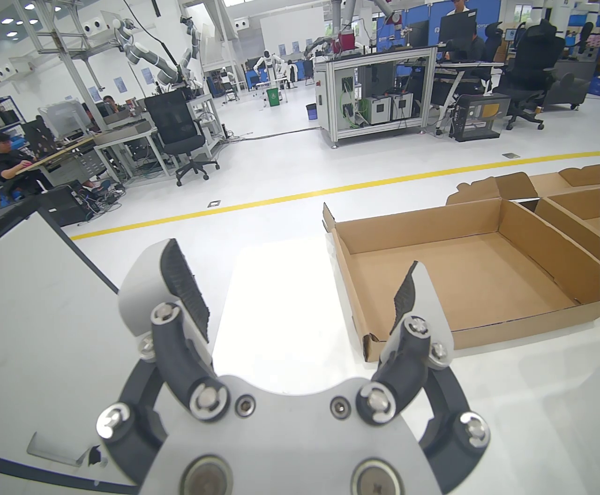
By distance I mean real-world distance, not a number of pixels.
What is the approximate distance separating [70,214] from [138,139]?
1604 millimetres

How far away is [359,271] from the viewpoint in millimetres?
397

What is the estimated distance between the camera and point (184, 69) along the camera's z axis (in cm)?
352.7

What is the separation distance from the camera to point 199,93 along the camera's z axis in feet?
12.632

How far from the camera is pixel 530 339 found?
0.255m

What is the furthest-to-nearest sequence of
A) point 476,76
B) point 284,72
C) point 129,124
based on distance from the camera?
point 284,72 > point 129,124 > point 476,76

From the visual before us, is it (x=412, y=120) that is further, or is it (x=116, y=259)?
(x=412, y=120)

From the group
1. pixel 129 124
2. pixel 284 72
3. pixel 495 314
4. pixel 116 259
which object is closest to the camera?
pixel 495 314

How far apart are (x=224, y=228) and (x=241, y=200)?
484 millimetres

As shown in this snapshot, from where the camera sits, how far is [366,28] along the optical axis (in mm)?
3910

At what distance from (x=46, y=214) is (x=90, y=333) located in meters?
0.261

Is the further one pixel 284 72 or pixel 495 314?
pixel 284 72

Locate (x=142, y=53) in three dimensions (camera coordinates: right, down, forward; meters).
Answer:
(-1.856, -2.419, 2.556)

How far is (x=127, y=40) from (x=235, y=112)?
3.159 m

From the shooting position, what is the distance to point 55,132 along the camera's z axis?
2.857 metres

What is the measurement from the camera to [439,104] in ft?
8.961

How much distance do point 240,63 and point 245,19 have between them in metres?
1.044

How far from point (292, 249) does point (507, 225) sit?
0.403 meters

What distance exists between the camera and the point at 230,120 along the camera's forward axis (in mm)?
5218

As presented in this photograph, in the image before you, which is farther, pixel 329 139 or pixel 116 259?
pixel 329 139

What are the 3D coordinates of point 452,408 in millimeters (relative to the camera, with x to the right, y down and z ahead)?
(51, 50, 67)

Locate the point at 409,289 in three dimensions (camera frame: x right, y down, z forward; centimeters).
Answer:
(5.4, 1.9, 10.3)

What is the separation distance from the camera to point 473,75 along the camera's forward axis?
97.76 inches
